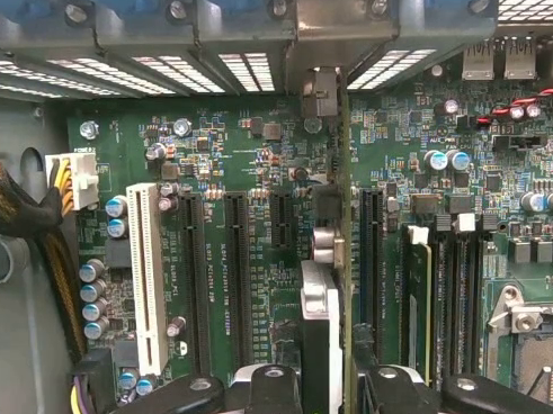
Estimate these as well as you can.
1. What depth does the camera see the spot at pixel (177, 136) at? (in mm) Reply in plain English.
The spot at pixel (177, 136) has a depth from the camera of 201 mm.
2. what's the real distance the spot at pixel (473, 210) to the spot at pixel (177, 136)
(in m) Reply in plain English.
The Euclidean distance from the spot at pixel (473, 210) to the spot at pixel (177, 136) measures 0.140 m.
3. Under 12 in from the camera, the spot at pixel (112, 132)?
yep
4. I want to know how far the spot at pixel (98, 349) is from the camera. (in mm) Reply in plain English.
From the lens, the spot at pixel (98, 349) is about 215 mm away.
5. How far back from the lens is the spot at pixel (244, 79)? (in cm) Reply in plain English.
The estimated depth of the spot at pixel (244, 79) from the camera is 14.7 cm.
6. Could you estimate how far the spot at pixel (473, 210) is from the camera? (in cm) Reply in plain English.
The camera is separated from the spot at pixel (473, 210) by 20.2 cm.
